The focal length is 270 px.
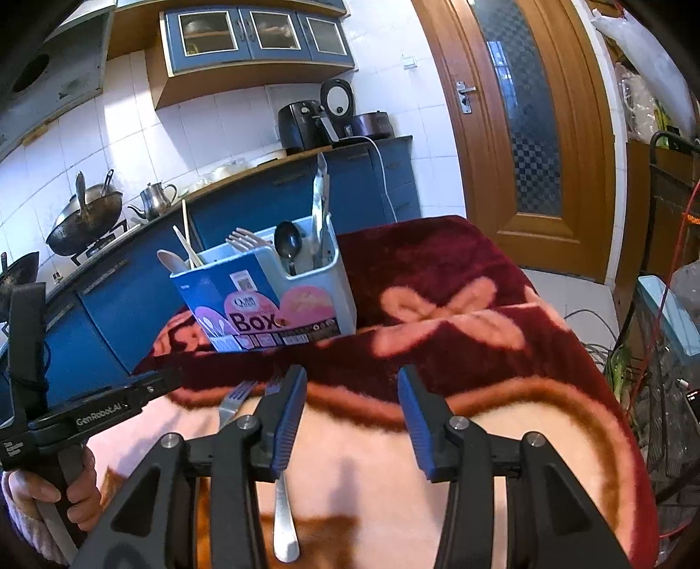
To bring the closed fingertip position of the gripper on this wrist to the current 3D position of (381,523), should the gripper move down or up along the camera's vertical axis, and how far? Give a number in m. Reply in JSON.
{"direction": "down", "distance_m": 0.089}

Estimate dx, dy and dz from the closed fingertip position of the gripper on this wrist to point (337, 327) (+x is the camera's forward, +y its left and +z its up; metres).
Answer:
(0.147, 0.014, 0.012)

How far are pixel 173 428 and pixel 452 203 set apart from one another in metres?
1.572

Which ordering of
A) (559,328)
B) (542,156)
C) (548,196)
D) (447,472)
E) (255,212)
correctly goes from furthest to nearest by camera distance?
1. (548,196)
2. (542,156)
3. (255,212)
4. (559,328)
5. (447,472)

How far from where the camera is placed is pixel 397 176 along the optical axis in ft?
4.239

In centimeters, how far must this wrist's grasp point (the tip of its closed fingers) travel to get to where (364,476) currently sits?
7.5

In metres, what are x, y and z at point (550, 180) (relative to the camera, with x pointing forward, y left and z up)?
(0.948, -0.986, 0.606)

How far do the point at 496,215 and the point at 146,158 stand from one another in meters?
1.737

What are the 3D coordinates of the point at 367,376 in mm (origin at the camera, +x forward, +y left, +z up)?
(219, -14, -61)

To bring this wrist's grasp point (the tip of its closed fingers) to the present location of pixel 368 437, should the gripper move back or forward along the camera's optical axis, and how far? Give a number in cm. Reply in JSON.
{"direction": "forward", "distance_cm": 4.1}

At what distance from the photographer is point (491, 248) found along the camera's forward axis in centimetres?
34.1

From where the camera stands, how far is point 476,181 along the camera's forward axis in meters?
1.202

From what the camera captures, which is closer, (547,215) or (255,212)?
(255,212)

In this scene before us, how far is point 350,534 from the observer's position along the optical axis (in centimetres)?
11.2

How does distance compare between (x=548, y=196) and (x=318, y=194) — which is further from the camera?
(x=548, y=196)

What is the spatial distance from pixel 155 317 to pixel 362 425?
668 mm

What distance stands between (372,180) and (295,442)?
1.190m

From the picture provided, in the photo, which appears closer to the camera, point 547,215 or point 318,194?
point 318,194

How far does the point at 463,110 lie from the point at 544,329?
4.374 ft

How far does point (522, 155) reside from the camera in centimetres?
97.0

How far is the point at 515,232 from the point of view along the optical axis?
1.216 metres

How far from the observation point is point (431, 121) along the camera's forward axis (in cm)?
115.9

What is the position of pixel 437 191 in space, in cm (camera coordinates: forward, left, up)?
(140.6, -50.1, 65.1)

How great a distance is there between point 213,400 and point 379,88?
5.518ft

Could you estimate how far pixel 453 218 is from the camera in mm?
480

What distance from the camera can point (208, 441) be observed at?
0.070 m

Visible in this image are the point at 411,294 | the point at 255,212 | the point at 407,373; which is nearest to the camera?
the point at 407,373
